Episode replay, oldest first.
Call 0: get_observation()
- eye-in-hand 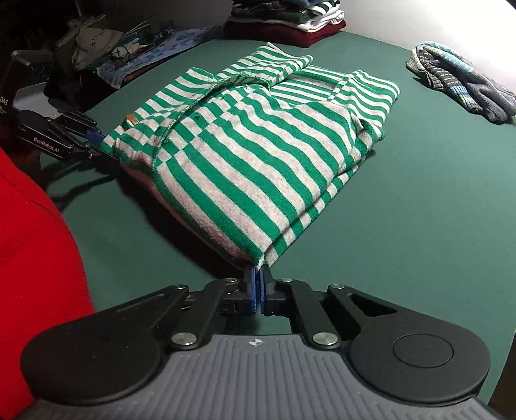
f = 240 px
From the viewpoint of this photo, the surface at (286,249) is 18.3 centimetres away.
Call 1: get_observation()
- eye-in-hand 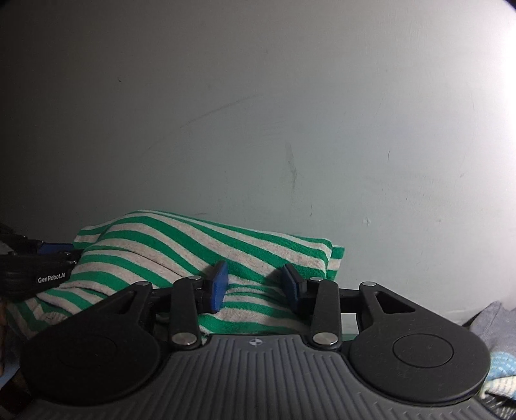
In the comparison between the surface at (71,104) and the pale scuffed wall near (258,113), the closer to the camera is the pale scuffed wall near (258,113).
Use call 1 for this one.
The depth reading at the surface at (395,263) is 25.4 centimetres.
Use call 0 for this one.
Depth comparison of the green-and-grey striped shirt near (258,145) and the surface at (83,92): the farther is the surface at (83,92).
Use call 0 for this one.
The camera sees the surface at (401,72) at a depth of 34.0 centimetres.
